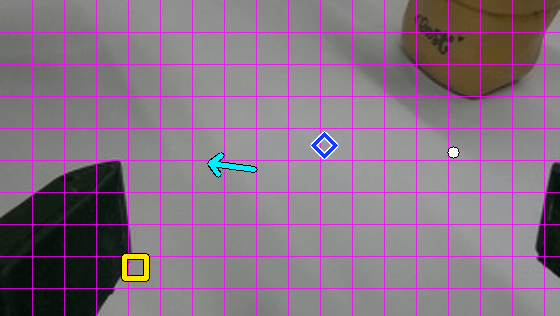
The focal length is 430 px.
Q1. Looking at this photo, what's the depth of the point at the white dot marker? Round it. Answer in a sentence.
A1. Along the camera's viewing axis, the point at the white dot marker is 23 cm out.

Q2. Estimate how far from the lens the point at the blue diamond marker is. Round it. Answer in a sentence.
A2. From the lens, the point at the blue diamond marker is about 23 cm away.

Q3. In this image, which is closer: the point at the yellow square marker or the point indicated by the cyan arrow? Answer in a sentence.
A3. Of the point at the yellow square marker and the point indicated by the cyan arrow, the camera is closer to the point at the yellow square marker.

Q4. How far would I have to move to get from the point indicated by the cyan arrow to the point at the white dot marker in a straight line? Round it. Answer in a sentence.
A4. The actual distance between the point indicated by the cyan arrow and the point at the white dot marker is close to 13 cm.

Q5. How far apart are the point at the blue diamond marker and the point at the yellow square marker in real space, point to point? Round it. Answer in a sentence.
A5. A string stretched from the point at the blue diamond marker to the point at the yellow square marker would measure 11 cm.

